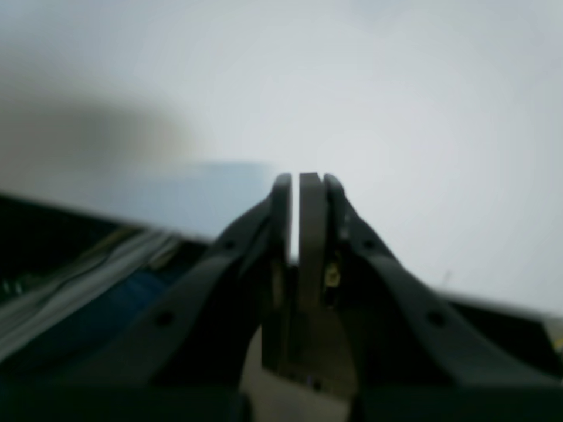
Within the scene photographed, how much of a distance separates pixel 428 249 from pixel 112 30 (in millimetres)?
217

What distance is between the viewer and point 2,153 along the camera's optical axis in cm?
31.0

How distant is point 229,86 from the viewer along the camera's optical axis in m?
0.171

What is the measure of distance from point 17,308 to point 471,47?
0.467 meters

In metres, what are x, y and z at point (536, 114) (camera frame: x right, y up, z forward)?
(0.095, 0.036, 0.112)

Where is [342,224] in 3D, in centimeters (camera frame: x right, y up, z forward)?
(1.7, -0.4, 8.8)

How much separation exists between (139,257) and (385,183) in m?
0.439

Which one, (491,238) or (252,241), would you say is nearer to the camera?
(252,241)

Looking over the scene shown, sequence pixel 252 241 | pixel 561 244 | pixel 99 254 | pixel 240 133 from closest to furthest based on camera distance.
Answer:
pixel 252 241 < pixel 561 244 < pixel 240 133 < pixel 99 254

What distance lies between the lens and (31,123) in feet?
0.886

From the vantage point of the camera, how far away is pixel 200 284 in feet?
0.233

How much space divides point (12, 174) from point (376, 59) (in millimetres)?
346

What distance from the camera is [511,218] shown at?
127mm

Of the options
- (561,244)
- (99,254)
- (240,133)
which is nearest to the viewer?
(561,244)

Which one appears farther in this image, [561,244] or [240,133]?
[240,133]

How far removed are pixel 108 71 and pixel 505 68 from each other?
0.714 feet

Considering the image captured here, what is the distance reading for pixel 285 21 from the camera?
0.145m

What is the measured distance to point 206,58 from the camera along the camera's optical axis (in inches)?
6.76

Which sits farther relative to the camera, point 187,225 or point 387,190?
point 187,225

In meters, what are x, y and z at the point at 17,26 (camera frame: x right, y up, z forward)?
(-0.187, 0.131, 0.237)

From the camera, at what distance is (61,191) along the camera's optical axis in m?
0.284

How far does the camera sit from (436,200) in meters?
0.139

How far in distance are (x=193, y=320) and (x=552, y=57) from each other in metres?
0.141
